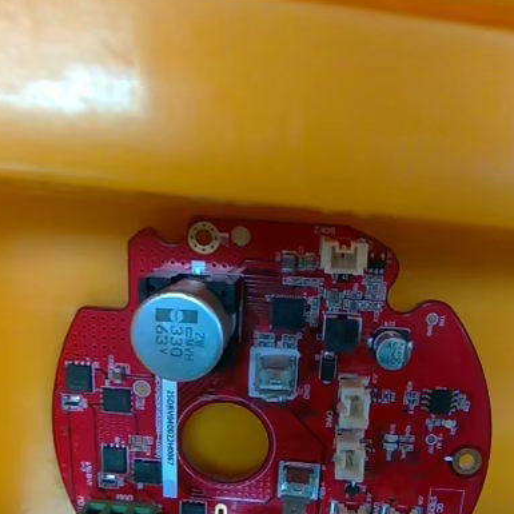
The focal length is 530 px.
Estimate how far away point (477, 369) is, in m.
0.103
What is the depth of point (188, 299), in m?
0.085
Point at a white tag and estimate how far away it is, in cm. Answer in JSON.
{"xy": [168, 390], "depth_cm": 10.6}
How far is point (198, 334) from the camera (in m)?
0.087
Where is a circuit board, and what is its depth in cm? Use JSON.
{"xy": [370, 434], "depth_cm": 10.6}
